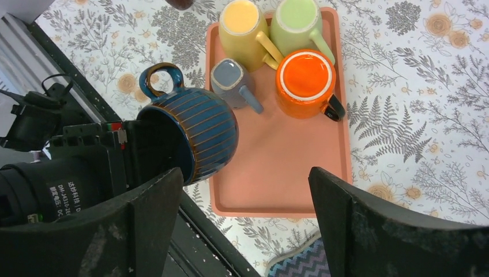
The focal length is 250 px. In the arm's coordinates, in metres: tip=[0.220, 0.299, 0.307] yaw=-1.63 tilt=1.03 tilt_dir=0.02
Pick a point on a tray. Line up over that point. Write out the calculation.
Tray: at (260, 184)
Where the gripper would land: (270, 176)
Offset right in the picture ≈ -0.017 m
Offset up in the picture ≈ -0.014 m
Picture right, in the arm's axes = (cos(yaw), sin(yaw)) = (cos(-1.63), sin(-1.63)) = (-0.059, -0.998)
Picture up, in the arm's axes = (-sin(yaw), cos(yaw)) = (0.998, -0.059)
Move = offset right × picture right + offset up × picture up = -0.017 × (-0.059, -0.998) + (-0.014) × (0.998, -0.059) = (-0.013, 0.018) m
Goal = tip + move = (0.220, 0.299) + (-0.013, 0.018) = (0.207, 0.317) m
Distance to move = √((-0.013)² + 0.018²) = 0.022 m
Lined up to begin with (within 0.02 m)? 0.022 ≥ 0.02, so no
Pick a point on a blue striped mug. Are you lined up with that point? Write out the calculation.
Blue striped mug: at (192, 111)
Where the gripper would land: (270, 176)
Offset right in the picture ≈ -0.047 m
Offset up in the picture ≈ 0.049 m
Picture right, in the arm's axes = (cos(yaw), sin(yaw)) = (cos(-1.63), sin(-1.63)) = (-0.059, -0.998)
Picture up, in the arm's axes = (-sin(yaw), cos(yaw)) = (0.998, -0.059)
Move = offset right × picture right + offset up × picture up = -0.047 × (-0.059, -0.998) + 0.049 × (0.998, -0.059) = (0.052, 0.044) m
Goal = tip + move = (0.220, 0.299) + (0.052, 0.044) = (0.272, 0.343) m
Distance to move = √(0.052² + 0.044²) = 0.068 m
Lined up (within 0.02 m)? 0.068 ≥ 0.02, so no
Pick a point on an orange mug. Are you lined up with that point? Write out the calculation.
Orange mug: at (306, 72)
Where the gripper would land: (270, 176)
Offset right in the picture ≈ 0.058 m
Offset up in the picture ≈ 0.141 m
Picture right, in the arm's axes = (cos(yaw), sin(yaw)) = (cos(-1.63), sin(-1.63)) = (-0.059, -0.998)
Picture up, in the arm's axes = (-sin(yaw), cos(yaw)) = (0.998, -0.059)
Move = offset right × picture right + offset up × picture up = 0.058 × (-0.059, -0.998) + 0.141 × (0.998, -0.059) = (0.137, -0.066) m
Goal = tip + move = (0.220, 0.299) + (0.137, -0.066) = (0.357, 0.233) m
Distance to move = √(0.137² + (-0.066)²) = 0.152 m
Lined up (within 0.02 m)? 0.152 ≥ 0.02, so no
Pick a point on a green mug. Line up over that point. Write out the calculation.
Green mug: at (296, 27)
Where the gripper would land: (270, 176)
Offset right in the picture ≈ 0.045 m
Offset up in the picture ≈ 0.197 m
Picture right, in the arm's axes = (cos(yaw), sin(yaw)) = (cos(-1.63), sin(-1.63)) = (-0.059, -0.998)
Picture up, in the arm's axes = (-sin(yaw), cos(yaw)) = (0.998, -0.059)
Move = offset right × picture right + offset up × picture up = 0.045 × (-0.059, -0.998) + 0.197 × (0.998, -0.059) = (0.194, -0.057) m
Goal = tip + move = (0.220, 0.299) + (0.194, -0.057) = (0.414, 0.242) m
Distance to move = √(0.194² + (-0.057)²) = 0.202 m
Lined up to begin with (within 0.02 m)? 0.202 ≥ 0.02, so no
